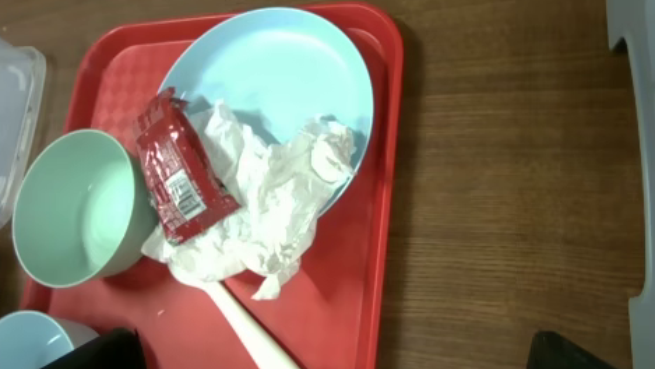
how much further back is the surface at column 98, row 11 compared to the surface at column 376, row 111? 132 millimetres
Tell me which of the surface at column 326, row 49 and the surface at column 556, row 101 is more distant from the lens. the surface at column 326, row 49
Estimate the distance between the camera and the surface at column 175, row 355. 330 millimetres
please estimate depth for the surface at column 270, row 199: 289 millimetres
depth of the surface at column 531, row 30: 304 millimetres
